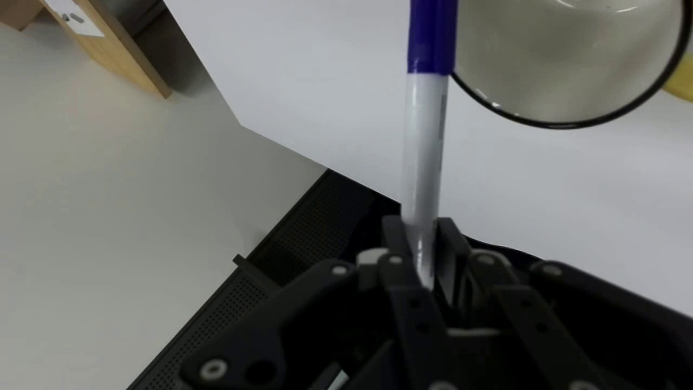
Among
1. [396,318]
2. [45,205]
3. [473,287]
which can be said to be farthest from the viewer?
[45,205]

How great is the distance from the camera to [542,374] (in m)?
0.07

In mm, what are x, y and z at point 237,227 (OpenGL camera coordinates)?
(-285, -79, -1025)

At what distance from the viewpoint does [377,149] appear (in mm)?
486

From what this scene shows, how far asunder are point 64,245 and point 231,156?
18.16 inches

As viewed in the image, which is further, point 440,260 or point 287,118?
point 287,118

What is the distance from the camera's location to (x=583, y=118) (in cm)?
17.1

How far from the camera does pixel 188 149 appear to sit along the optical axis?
3.680 ft

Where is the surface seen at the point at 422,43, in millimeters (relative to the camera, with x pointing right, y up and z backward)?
(25, 53, -137)

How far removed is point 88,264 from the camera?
968 millimetres

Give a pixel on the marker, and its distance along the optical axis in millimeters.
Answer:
[424, 140], 146 millimeters

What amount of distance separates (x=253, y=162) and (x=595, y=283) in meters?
1.06

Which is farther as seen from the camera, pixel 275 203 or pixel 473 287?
pixel 275 203

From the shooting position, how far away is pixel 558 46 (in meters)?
0.22

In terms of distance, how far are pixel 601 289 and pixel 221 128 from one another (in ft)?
3.80

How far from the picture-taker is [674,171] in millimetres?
257

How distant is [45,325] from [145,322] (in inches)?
8.61

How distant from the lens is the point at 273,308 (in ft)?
0.34
